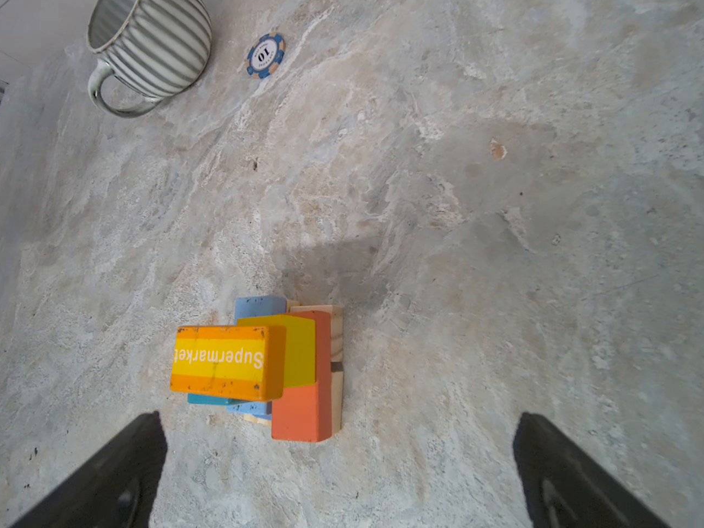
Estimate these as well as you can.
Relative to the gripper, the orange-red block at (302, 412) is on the left.
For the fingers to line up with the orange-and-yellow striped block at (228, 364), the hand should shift 1.8 in left.
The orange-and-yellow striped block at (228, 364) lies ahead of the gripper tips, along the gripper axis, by 2.3 in.
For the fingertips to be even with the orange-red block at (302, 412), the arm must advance 2.6 in.
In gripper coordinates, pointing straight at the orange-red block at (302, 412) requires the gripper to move down.
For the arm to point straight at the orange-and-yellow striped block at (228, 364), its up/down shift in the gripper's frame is 1.4 in down.
